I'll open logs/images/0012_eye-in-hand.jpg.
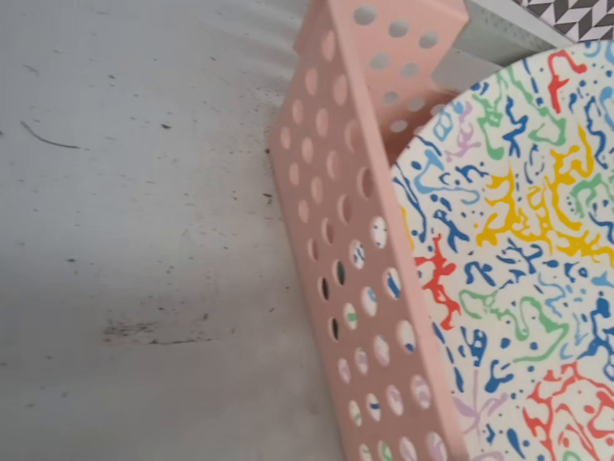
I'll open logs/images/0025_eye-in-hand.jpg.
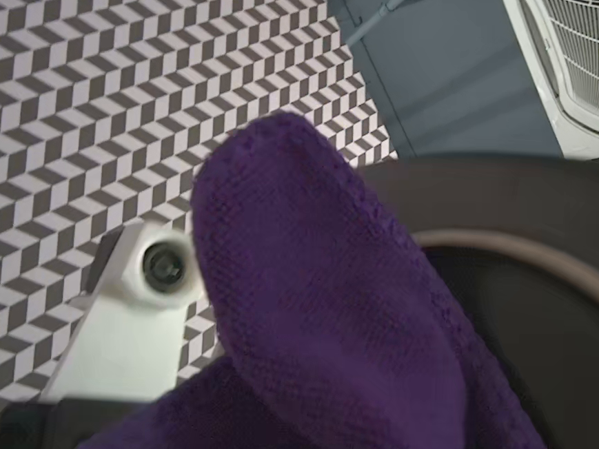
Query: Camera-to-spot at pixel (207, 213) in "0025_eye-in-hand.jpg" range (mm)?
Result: 90 millimeters.
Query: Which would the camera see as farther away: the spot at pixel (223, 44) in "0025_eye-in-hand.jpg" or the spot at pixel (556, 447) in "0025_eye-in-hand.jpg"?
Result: The spot at pixel (223, 44) in "0025_eye-in-hand.jpg".
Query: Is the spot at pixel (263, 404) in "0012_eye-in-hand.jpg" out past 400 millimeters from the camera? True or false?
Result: False.
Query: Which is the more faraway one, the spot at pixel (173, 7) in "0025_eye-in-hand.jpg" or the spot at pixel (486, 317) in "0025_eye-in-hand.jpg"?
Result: The spot at pixel (173, 7) in "0025_eye-in-hand.jpg".
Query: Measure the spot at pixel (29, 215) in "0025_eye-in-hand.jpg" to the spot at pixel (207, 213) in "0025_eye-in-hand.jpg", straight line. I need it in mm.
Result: 553 millimeters.
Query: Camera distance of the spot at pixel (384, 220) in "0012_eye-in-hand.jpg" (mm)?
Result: 119 millimeters.
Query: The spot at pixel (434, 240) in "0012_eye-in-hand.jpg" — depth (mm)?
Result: 187 millimeters.
